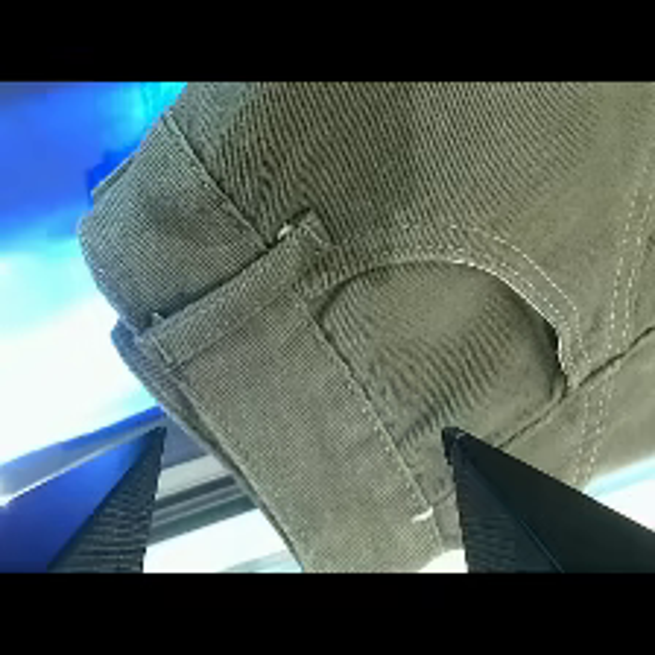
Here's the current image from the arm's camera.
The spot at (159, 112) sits 214 mm from the camera.
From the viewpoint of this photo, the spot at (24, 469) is 262 mm away.
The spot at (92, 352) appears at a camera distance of 245 mm.
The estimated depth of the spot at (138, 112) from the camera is 212 mm.
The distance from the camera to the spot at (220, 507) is 283 mm.
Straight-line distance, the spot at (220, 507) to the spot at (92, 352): 84 mm.
